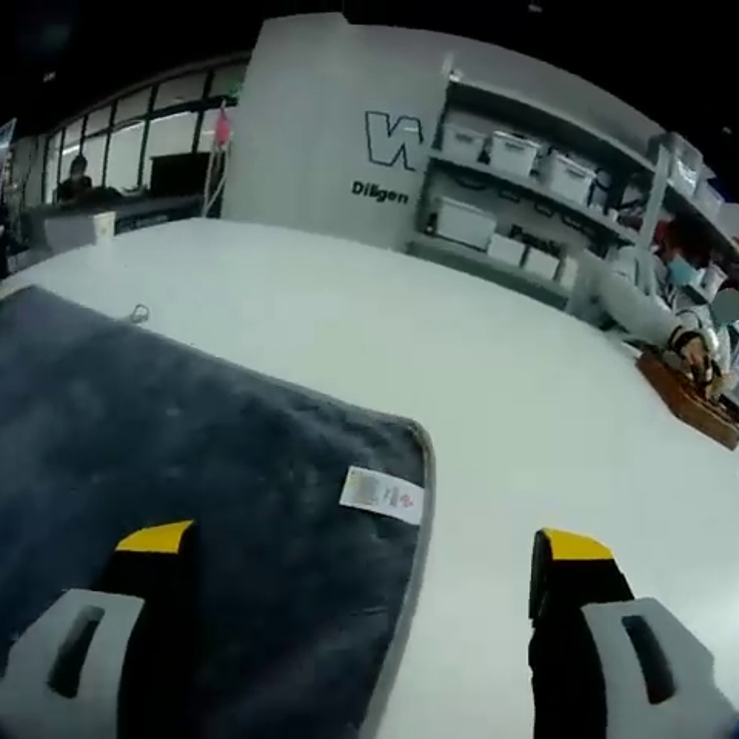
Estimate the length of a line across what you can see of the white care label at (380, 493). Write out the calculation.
True span ≈ 5.1 cm
Opposite edges: (345, 483), (422, 506)
Span in pixels = √((422 - 345)² + (506 - 483)²) = 80 px
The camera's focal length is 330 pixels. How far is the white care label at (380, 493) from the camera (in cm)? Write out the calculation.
Distance = focal length × true span / span in pixels = 330 × 5.1 / 80 = 21.0 cm
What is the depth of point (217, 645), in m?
0.101
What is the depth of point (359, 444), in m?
0.231
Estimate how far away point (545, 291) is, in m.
2.199
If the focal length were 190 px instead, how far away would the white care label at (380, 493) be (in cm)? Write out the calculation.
Distance = focal length × true span / span in pixels = 190 × 5.1 / 80 = 12.1 cm
